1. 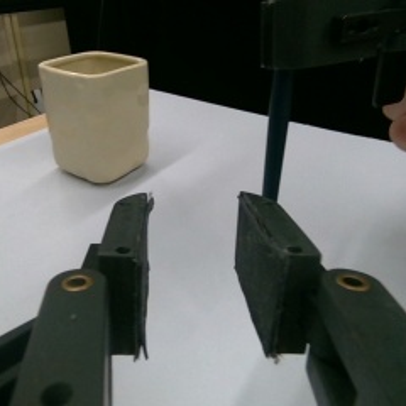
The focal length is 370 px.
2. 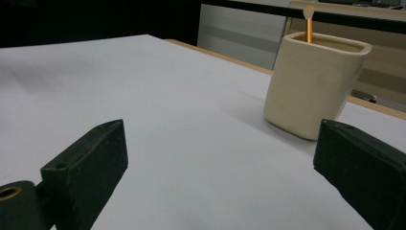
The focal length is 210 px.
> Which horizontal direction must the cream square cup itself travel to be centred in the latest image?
Left.
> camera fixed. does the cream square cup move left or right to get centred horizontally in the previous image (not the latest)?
Right.
